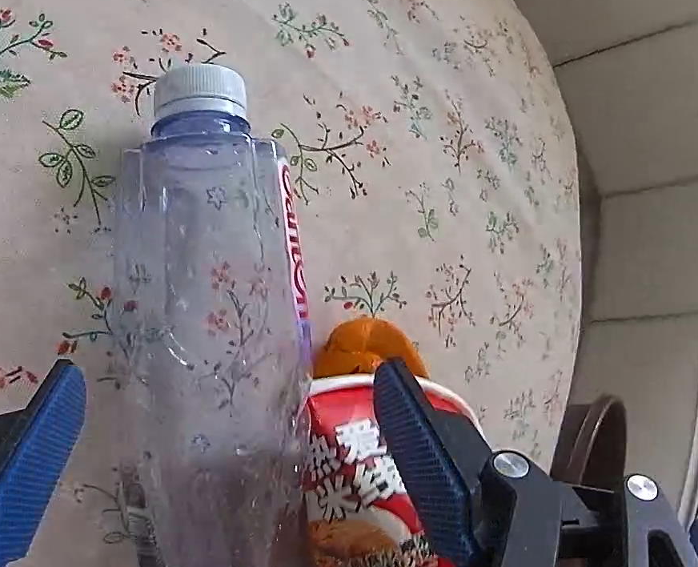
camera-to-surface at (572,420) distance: 18.3 inches
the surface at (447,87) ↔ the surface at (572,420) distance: 13.8 inches
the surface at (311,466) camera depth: 5.9 inches
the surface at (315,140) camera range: 8.9 inches
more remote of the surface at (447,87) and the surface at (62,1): The surface at (447,87)
